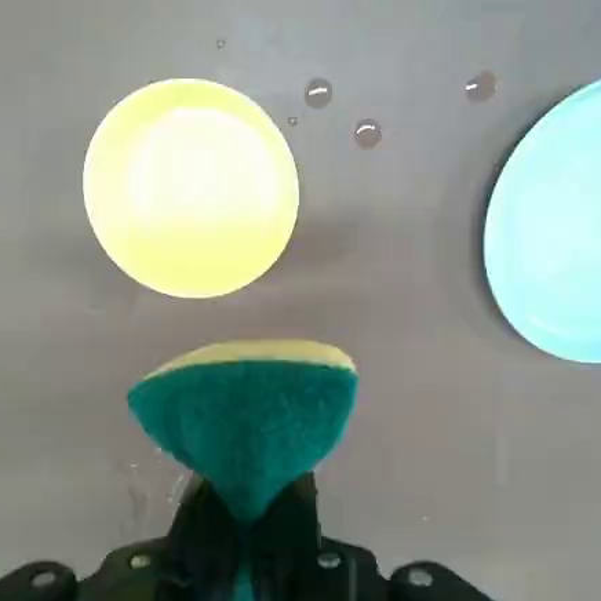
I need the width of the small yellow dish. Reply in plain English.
About 0.118 meters, judging by the image.
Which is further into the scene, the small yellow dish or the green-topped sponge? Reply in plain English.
The small yellow dish is further.
